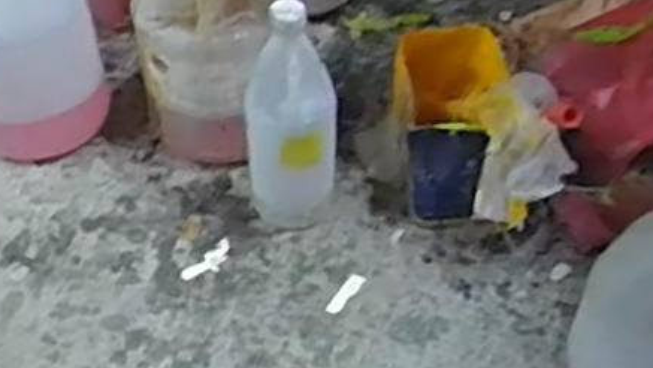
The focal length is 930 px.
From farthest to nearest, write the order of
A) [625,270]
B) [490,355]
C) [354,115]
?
[354,115] > [490,355] > [625,270]

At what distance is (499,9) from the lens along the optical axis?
1.185 m

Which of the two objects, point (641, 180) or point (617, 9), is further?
point (617, 9)

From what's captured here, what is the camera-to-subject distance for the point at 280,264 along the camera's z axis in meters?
0.918

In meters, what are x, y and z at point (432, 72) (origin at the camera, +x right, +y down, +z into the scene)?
(0.115, -0.121, 1.008)

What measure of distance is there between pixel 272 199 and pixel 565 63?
36.4 cm

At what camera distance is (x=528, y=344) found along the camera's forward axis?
0.857 m

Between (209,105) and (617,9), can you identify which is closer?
(209,105)

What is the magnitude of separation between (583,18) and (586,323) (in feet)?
1.473

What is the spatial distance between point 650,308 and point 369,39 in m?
0.542

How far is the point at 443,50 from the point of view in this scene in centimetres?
99.6

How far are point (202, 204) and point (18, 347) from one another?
0.757 feet

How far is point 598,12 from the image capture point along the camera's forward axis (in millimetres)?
1103

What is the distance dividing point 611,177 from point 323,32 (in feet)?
1.316

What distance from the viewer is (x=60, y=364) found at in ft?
2.770

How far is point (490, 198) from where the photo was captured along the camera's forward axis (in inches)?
33.06

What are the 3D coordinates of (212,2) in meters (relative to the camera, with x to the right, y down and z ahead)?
(-0.107, -0.171, 0.880)

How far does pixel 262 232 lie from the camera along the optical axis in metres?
0.947

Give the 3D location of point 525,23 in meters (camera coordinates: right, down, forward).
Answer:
(0.245, -0.198, 1.144)

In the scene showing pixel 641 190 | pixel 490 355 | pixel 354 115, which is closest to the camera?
pixel 490 355

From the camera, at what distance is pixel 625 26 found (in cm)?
101.7

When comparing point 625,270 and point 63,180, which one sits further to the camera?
point 63,180

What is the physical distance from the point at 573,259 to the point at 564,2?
0.389 meters
